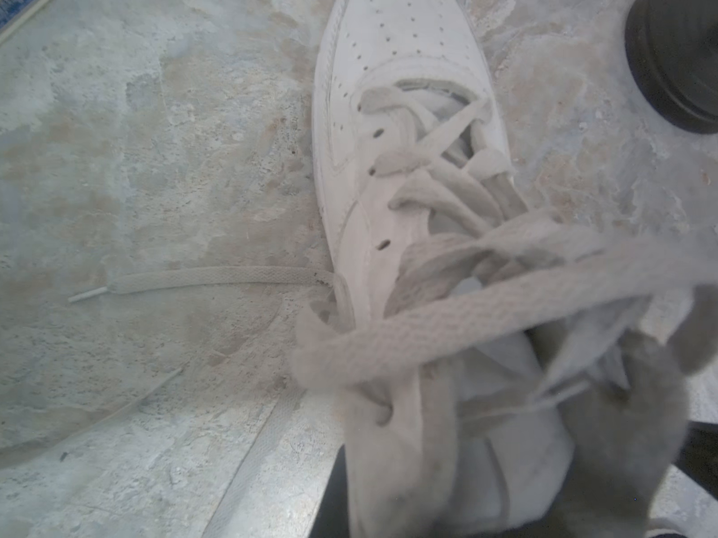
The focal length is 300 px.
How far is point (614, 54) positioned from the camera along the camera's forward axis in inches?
8.11

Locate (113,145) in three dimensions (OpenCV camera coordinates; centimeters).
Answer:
(-12.2, -5.8, 15.5)

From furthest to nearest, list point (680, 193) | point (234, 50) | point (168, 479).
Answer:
point (680, 193) → point (234, 50) → point (168, 479)

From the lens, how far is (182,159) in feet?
0.52

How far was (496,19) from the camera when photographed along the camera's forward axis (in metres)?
0.19

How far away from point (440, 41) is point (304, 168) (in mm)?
93

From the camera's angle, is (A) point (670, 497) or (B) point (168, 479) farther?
(A) point (670, 497)

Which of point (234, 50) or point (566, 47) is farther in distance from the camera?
point (566, 47)

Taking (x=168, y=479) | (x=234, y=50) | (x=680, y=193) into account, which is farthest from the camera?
(x=680, y=193)

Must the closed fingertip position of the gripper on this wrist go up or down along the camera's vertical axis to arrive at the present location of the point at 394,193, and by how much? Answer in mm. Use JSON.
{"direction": "up", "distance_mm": 78}

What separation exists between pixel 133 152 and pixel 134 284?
0.06 meters

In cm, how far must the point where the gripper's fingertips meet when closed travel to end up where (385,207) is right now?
7.5

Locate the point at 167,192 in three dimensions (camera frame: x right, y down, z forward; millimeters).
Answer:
(-97, -36, 156)

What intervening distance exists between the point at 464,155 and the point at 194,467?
173mm

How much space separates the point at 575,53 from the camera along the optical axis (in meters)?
0.20

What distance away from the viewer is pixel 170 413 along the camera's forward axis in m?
0.14

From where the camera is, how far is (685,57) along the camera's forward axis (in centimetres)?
20.8

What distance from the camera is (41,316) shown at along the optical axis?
0.463ft

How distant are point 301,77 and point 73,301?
0.15 metres

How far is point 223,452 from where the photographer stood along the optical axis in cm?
14.2

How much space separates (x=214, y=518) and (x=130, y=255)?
4.88 inches

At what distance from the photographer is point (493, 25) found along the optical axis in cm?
19.3

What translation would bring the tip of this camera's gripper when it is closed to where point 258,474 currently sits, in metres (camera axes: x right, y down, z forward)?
(-0.050, 0.038, 0.049)

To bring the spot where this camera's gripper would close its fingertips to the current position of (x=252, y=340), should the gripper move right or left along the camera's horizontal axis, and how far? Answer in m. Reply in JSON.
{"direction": "left", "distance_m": 0.055}

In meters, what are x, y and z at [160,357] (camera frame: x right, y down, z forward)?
(-0.095, 0.040, 0.146)

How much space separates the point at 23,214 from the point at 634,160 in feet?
1.13

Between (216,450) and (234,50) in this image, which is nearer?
(216,450)
